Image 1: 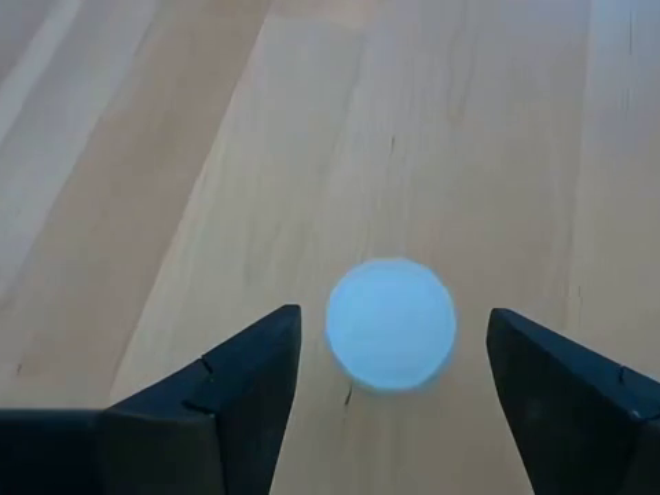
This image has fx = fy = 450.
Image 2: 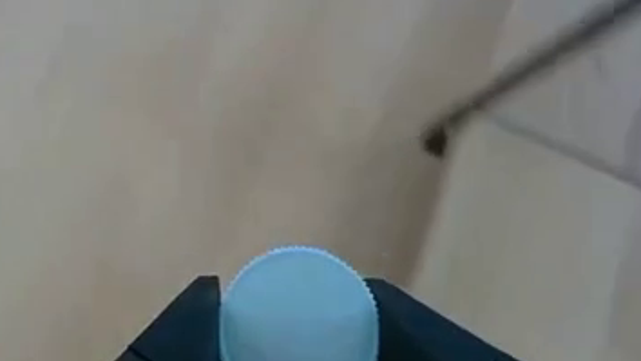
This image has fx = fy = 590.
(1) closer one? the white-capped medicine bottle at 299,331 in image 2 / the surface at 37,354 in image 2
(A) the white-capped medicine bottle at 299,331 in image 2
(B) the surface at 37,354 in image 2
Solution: A
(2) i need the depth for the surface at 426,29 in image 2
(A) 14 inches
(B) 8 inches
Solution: A
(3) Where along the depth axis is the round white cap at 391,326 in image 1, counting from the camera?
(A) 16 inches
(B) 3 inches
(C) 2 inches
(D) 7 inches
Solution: B
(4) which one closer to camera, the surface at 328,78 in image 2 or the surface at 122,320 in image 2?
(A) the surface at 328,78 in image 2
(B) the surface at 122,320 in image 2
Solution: B
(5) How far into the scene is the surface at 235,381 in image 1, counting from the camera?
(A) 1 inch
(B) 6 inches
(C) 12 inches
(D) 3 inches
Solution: D
